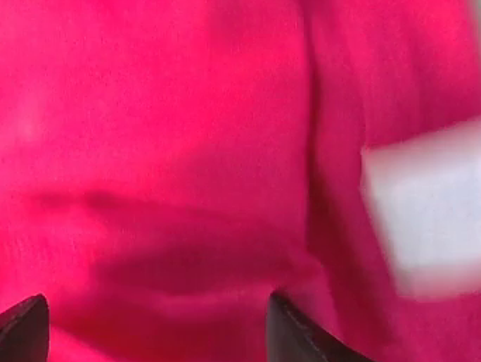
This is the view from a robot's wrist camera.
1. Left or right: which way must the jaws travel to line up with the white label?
right
